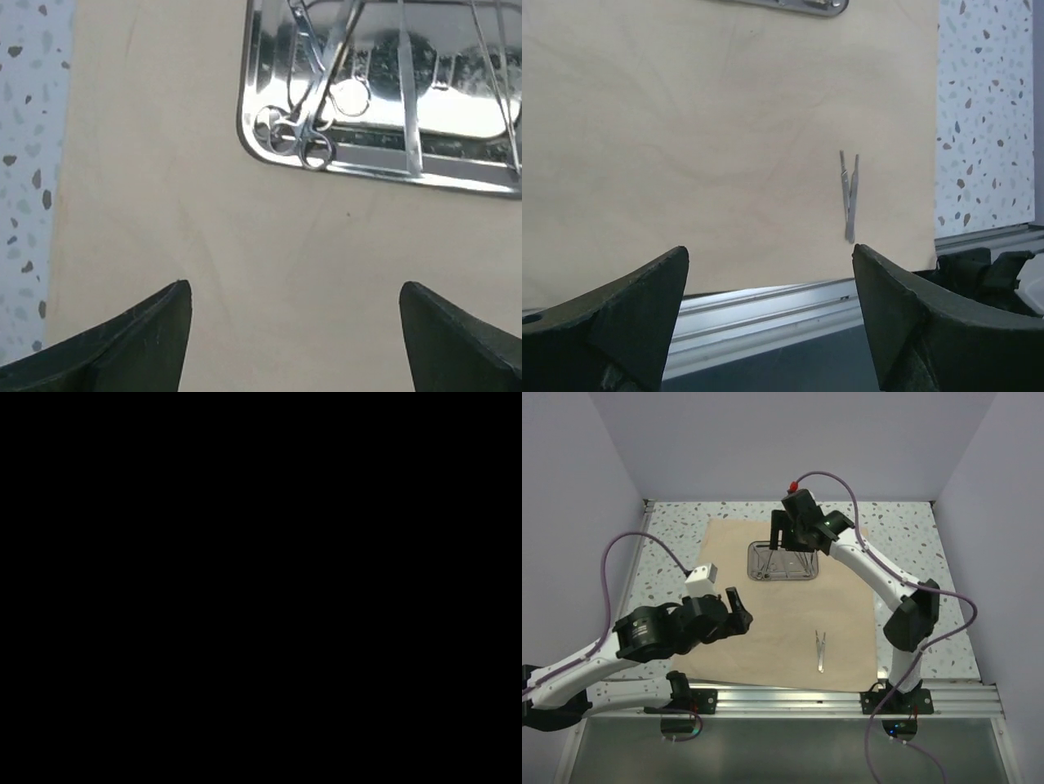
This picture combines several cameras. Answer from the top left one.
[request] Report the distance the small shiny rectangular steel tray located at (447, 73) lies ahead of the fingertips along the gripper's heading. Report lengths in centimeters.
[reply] Roughly 21 centimeters
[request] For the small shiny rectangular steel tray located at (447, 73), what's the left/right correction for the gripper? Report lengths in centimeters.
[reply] Right: 11 centimeters
